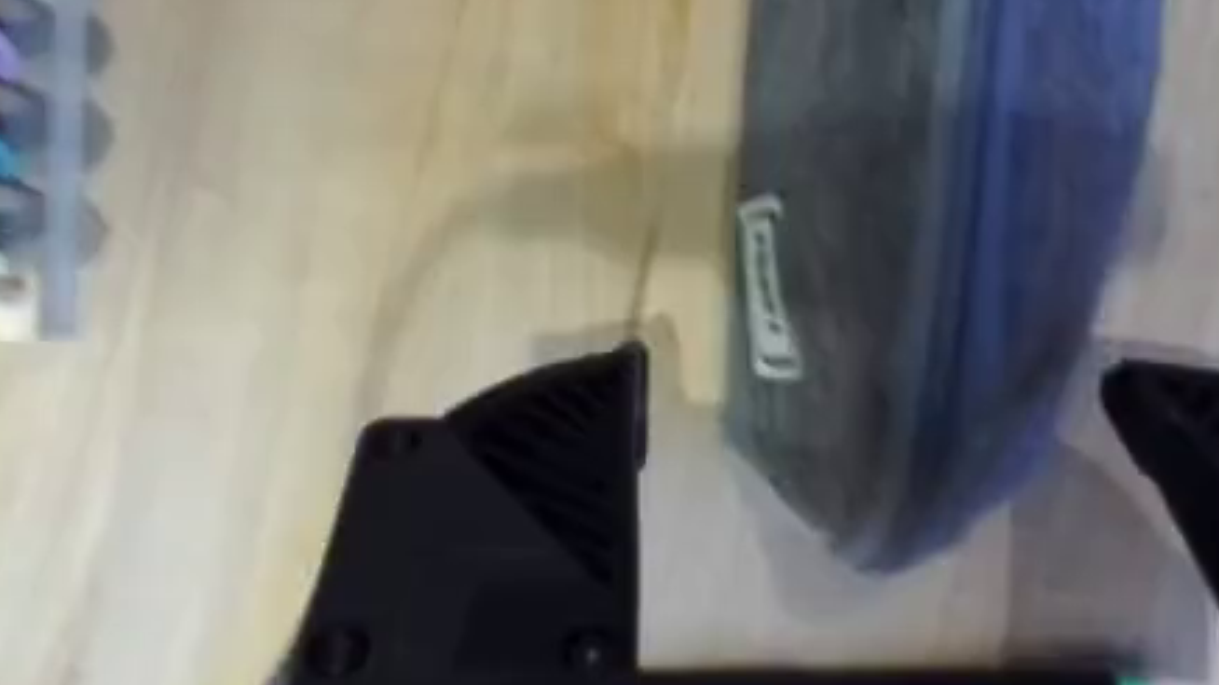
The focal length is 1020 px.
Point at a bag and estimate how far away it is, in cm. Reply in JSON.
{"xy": [951, 138], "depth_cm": 17.8}
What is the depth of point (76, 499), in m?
0.29
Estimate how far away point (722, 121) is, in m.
0.26
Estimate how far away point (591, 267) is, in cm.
26.6
